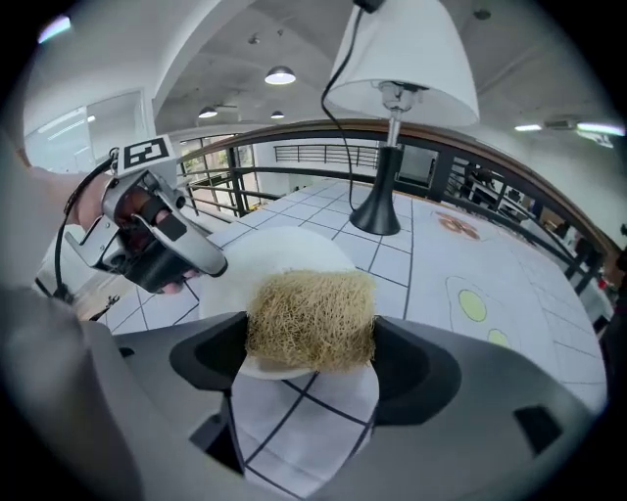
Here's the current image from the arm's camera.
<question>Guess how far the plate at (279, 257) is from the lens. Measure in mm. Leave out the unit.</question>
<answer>159</answer>
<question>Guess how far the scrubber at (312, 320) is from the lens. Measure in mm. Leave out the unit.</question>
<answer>71</answer>
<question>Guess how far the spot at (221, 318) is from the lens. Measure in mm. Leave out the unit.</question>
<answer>66</answer>
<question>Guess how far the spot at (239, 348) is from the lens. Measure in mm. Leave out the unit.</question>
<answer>66</answer>
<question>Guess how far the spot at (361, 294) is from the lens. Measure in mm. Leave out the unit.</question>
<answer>79</answer>
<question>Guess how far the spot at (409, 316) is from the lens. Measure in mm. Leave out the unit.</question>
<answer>121</answer>
